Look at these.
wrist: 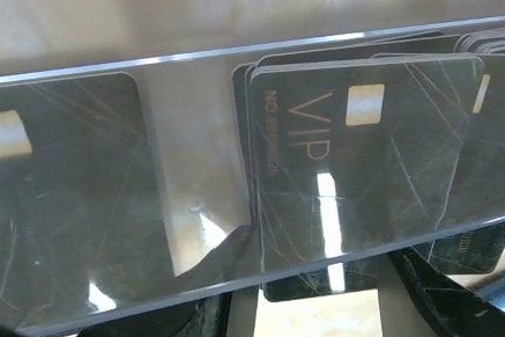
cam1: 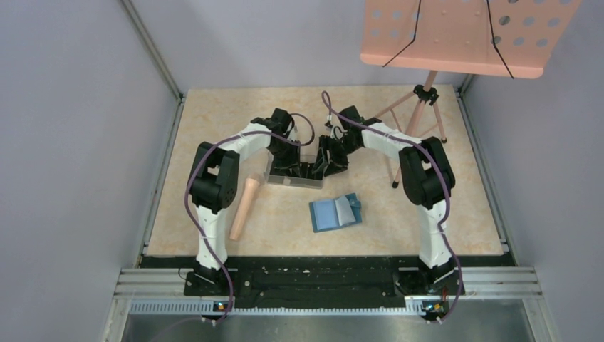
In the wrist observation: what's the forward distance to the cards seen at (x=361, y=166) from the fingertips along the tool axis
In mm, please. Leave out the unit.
5
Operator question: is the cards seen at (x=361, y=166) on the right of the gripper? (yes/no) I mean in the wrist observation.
yes
